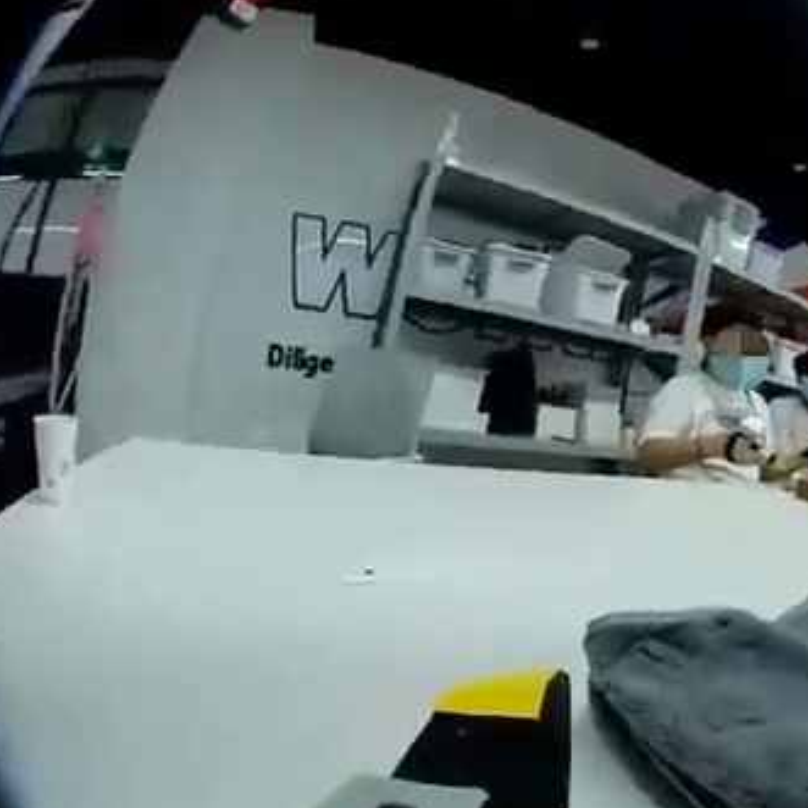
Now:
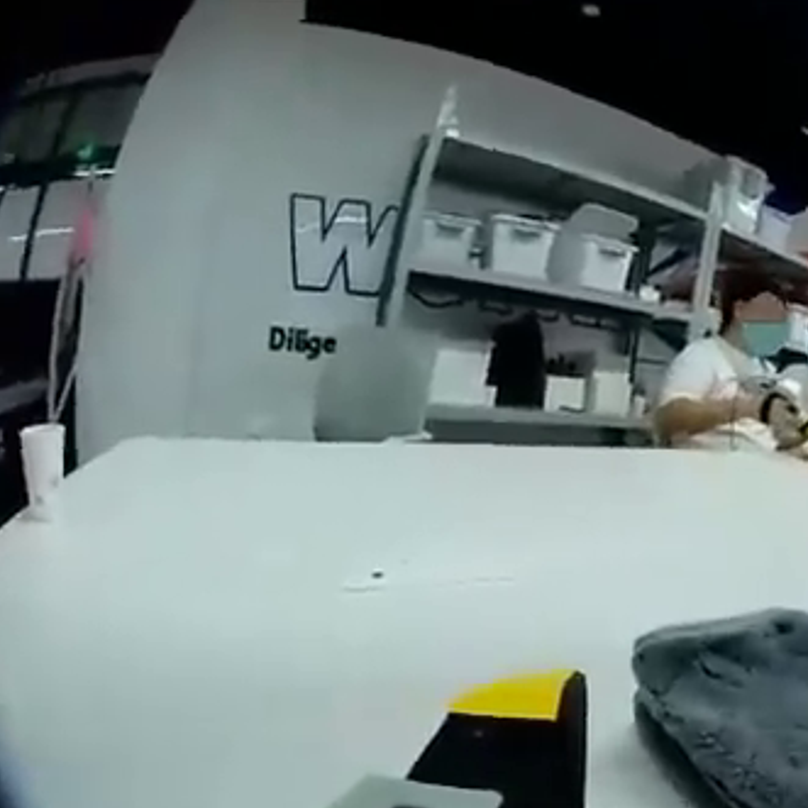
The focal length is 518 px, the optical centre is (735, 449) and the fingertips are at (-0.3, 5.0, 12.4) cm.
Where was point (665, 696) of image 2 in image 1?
[607, 672]
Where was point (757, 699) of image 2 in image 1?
[696, 683]
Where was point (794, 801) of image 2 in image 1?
[731, 781]
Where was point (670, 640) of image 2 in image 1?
[617, 624]
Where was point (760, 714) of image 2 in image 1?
[698, 696]
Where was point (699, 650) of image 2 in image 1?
[642, 635]
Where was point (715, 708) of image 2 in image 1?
[654, 687]
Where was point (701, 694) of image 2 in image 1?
[642, 673]
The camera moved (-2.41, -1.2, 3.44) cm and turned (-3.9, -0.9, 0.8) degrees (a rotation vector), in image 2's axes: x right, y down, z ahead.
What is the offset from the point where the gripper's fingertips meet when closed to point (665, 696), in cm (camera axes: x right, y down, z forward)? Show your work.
Same point in image 1: (607, 672)
Lens distortion: noticeable, but triangulation still works here
Without the rotation = (607, 672) rotated by (3.9, 0.9, -0.8) degrees = (622, 632)
Disparity in y = 632 - 696 = -64 px
Pixels from centre = 632 - 449 = 183 px
Depth = (focal length · move down - pixels from centre · move ahead) / disparity = (518 · (-1.2) - 183 · 3.44) / (-64) = (-621.6 - 629.52) / (-64) = -1251.12 / (-64) = 19.5 cm
Right of the camera ≈ -2.9 cm
Down from the camera ≈ 10.2 cm
From the fingertips = (right, down, depth) - fingertips = (-2.9, 10.2, 19.5) - (-0.3, 5.0, 12.4) = (-2.6, 5.2, 7.1) cm
Between the fingers? no
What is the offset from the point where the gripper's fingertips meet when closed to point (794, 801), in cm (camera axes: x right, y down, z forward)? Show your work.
Same point in image 1: (731, 781)
Lens distortion: too large to triangulate
Depth ≈ 14.2 cm
Right of the camera ≈ 2.0 cm
Down from the camera ≈ 11.7 cm
From the fingertips = (right, down, depth) - fingertips = (2.0, 11.7, 14.2) - (-0.3, 5.0, 12.4) = (2.3, 6.7, 1.8) cm
Between the fingers? no
